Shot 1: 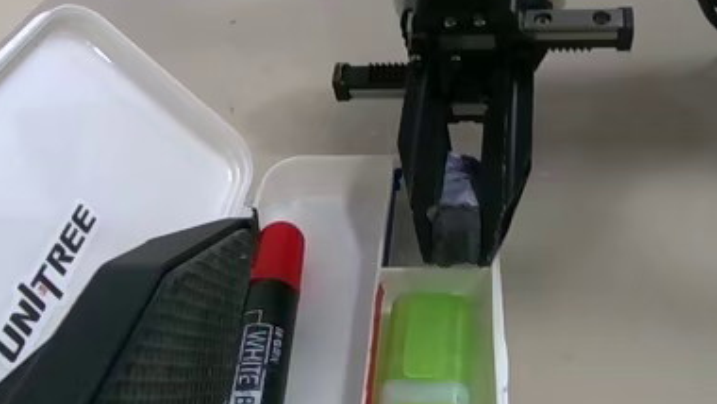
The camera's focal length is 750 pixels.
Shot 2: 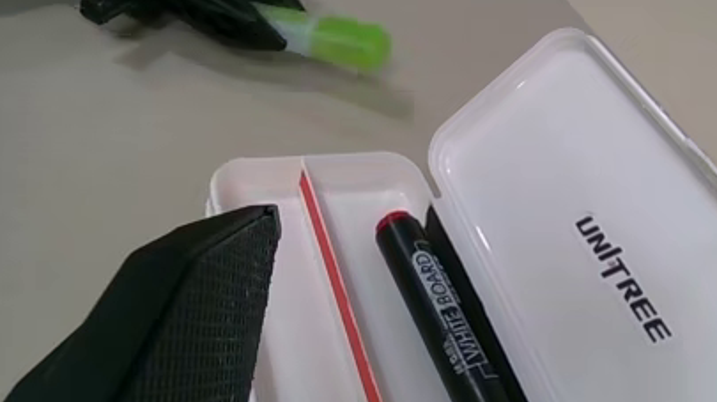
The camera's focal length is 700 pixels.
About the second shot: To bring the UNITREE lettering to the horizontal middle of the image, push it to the left.
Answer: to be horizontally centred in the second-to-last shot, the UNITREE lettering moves right.
